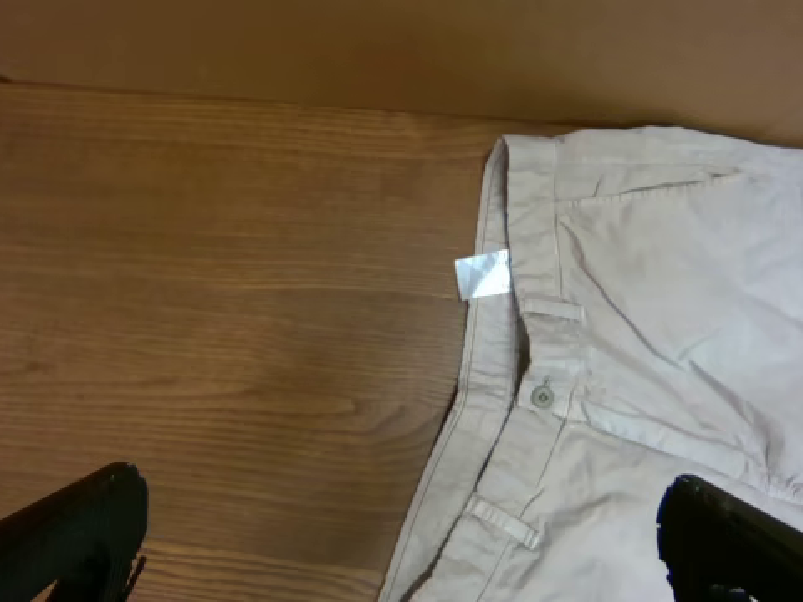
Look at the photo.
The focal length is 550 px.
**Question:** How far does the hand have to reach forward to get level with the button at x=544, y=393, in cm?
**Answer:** Estimated 28.1 cm.

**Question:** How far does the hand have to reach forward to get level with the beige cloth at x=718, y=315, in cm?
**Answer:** Estimated 31.7 cm.

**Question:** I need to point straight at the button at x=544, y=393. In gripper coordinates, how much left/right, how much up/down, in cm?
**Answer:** To center the button at x=544, y=393 on the tool axis, the gripper moves 10.8 cm right and 18.0 cm down.

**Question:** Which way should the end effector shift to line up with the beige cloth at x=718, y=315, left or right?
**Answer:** Should be right.

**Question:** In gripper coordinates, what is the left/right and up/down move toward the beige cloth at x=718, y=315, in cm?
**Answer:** It's 25.1 cm right and 12.9 cm down in the gripper's frame.

